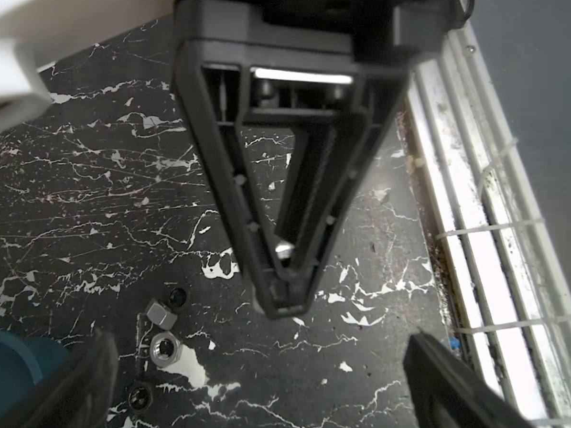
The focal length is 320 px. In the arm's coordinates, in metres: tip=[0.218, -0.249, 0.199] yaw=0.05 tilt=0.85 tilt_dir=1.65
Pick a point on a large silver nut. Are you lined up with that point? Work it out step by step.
Large silver nut: at (159, 313)
Going straight down, the gripper lands at: (272, 321)
Gap right in the image ≈ -0.089 m
Gap up in the image ≈ 0.006 m
Image right, in the arm's axes = (cos(yaw), sin(yaw)) = (cos(0.05), sin(0.05)) = (0.999, 0.050)
Image up, in the arm's axes = (-sin(yaw), cos(yaw)) = (-0.050, 0.999)
Move = gap right × image right + gap up × image up = -0.089 × (0.999, 0.050) + 0.006 × (-0.050, 0.999) = (-0.089, 0.002) m
New position = tip + move = (0.218, -0.249) + (-0.089, 0.002) = (0.129, -0.247) m
Length of the move = √((-0.089)² + 0.002²) = 0.089 m
Lined up (within 0.02 m)? 0.089 ≥ 0.02, so no
